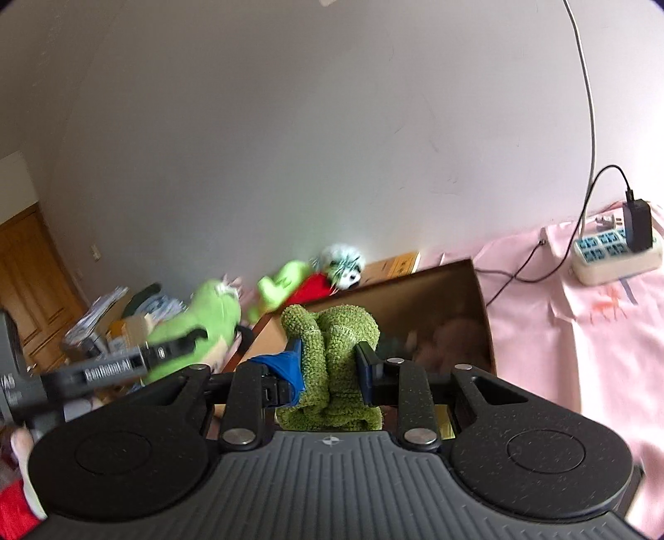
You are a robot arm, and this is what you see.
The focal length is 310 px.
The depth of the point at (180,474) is 4.1cm.
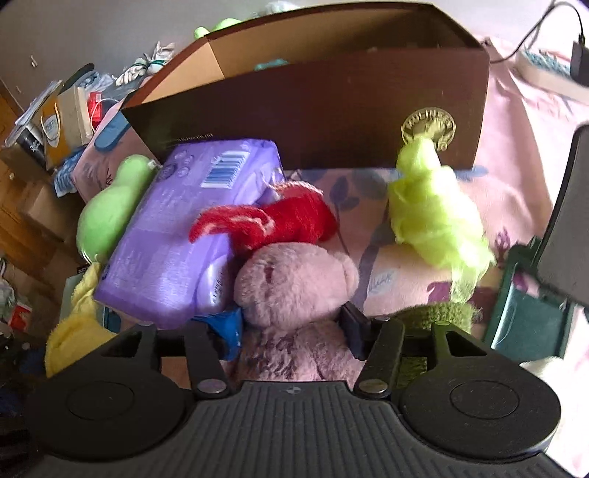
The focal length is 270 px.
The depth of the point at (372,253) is 18.9cm.
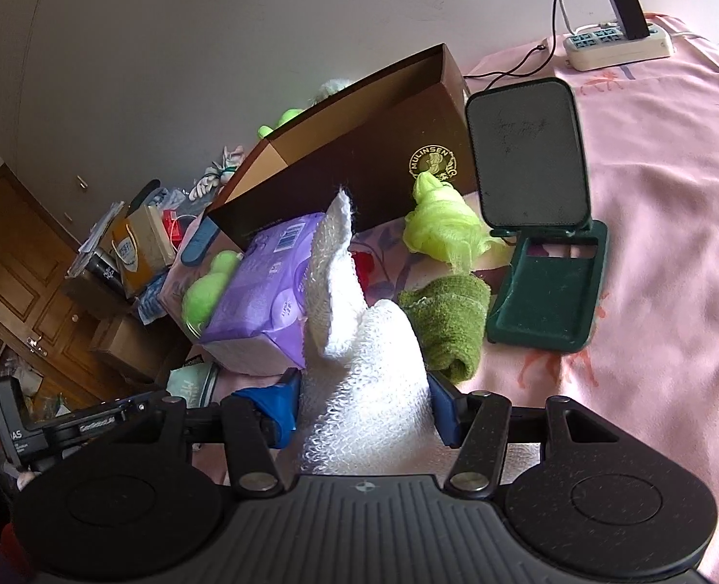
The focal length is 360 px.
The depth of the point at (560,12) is 44.5cm.
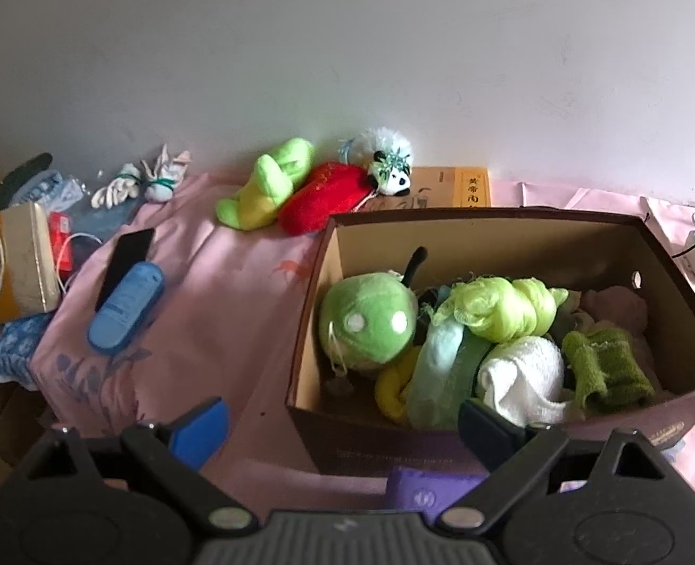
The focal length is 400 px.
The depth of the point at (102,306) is 50.3cm.
